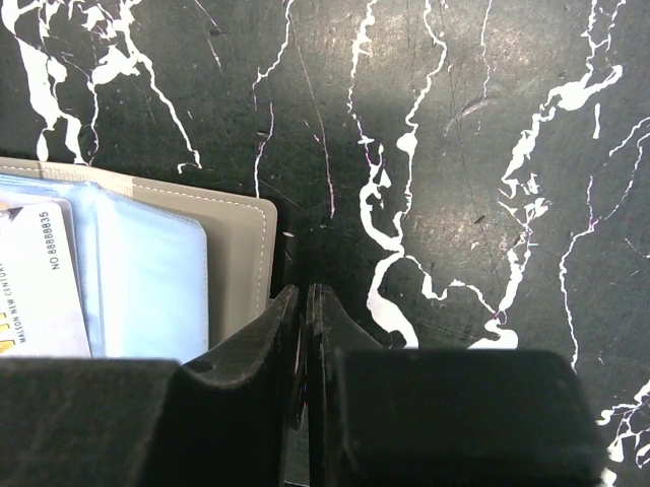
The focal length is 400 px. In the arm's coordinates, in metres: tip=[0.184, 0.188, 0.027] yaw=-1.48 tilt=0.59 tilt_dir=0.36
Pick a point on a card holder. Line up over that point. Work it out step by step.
Card holder: at (140, 253)
Spot straight below the gripper: (311, 276)
Gap right in the picture ≈ -0.064 m
Gap up in the picture ≈ 0.011 m
Picture right, in the arm's axes = (cos(yaw), sin(yaw)) = (cos(-1.48), sin(-1.48)) = (0.091, -0.996)
Picture up, in the arm's axes = (-sin(yaw), cos(yaw)) = (0.996, 0.091)
Move = gap right · picture right + gap up · picture up = -0.064 · (0.091, -0.996) + 0.011 · (0.996, 0.091) = (0.005, 0.065) m
Goal = tip + move = (0.184, 0.188) + (0.005, 0.065) = (0.189, 0.253) m
Length of the move = √(0.005² + 0.065²) = 0.065 m
Lined up before the move (within 0.02 m)? 0.065 ≥ 0.02, so no
